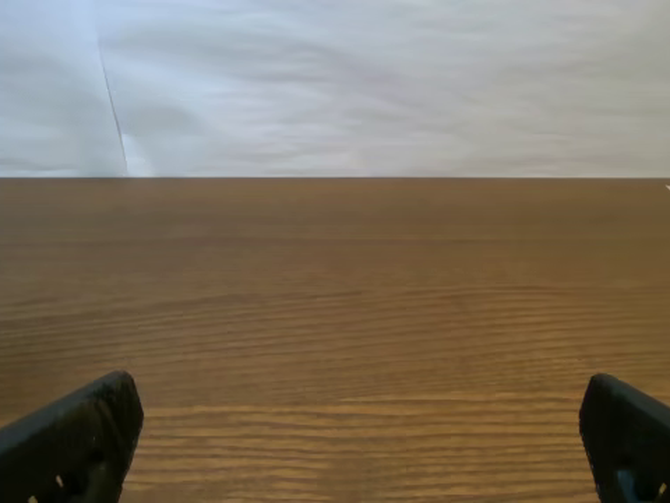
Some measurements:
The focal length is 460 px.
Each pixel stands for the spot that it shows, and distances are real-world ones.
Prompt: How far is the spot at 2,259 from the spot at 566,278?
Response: 55.6 cm

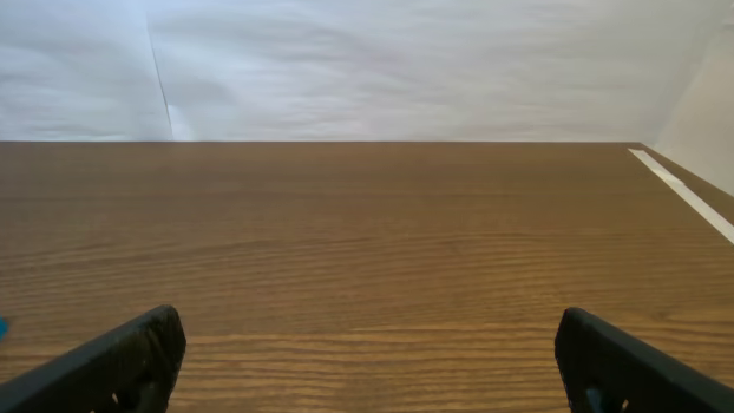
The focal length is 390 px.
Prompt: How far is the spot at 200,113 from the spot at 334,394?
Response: 48.9 cm

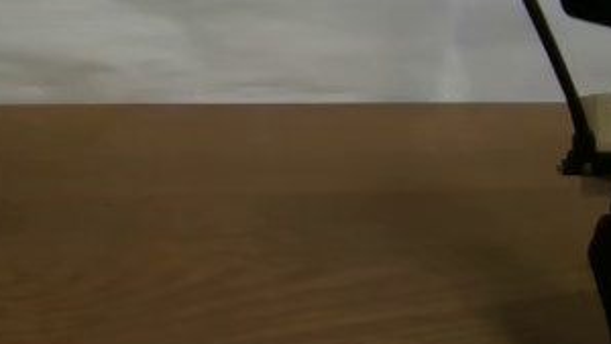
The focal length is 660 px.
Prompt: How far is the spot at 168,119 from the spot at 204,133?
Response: 4.5 cm

